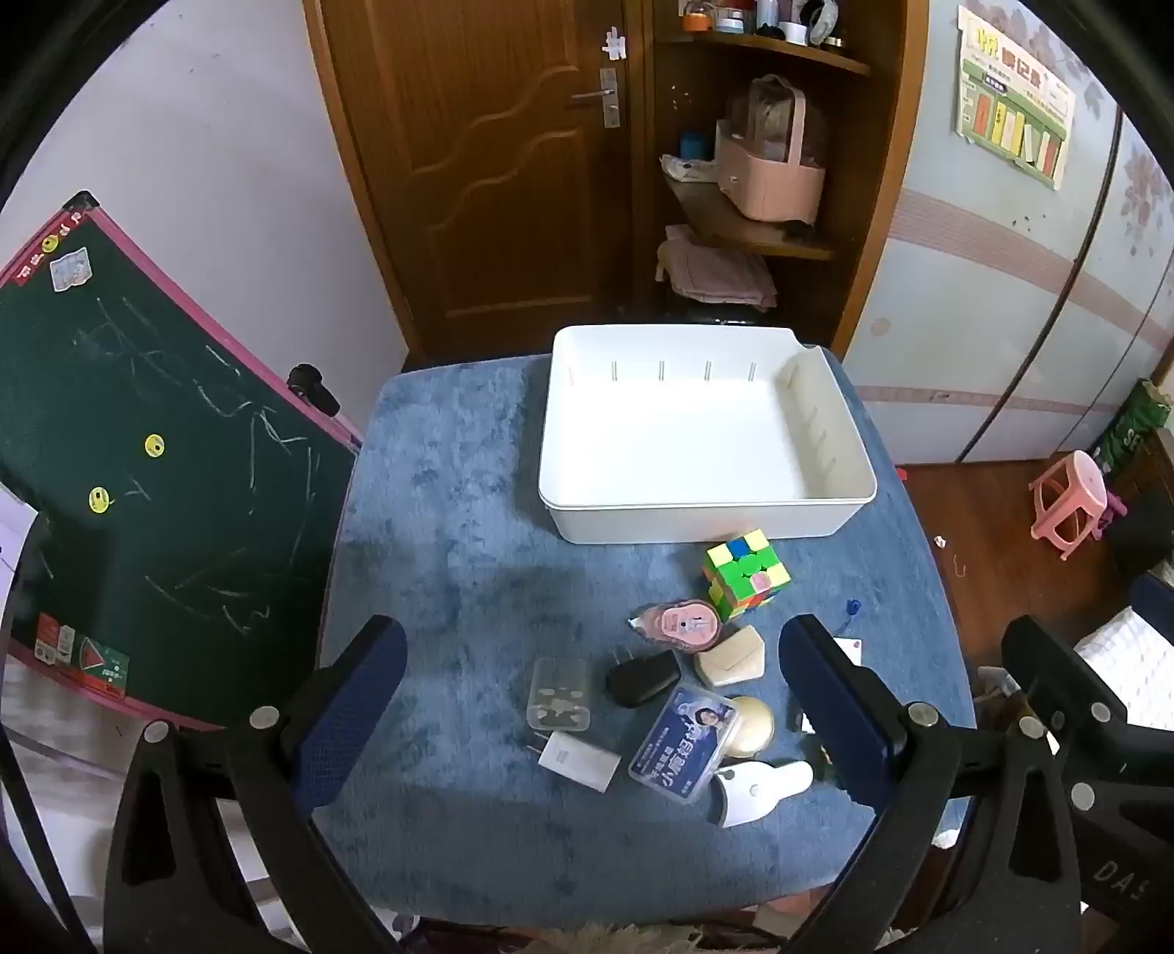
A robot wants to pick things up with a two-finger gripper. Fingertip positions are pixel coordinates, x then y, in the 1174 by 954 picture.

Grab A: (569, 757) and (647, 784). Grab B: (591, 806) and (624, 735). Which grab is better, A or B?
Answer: B

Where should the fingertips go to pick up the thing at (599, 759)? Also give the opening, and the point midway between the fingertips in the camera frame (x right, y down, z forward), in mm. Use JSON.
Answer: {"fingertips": [[567, 788], [596, 732]], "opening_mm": 53, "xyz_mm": [-5, 209, 307]}

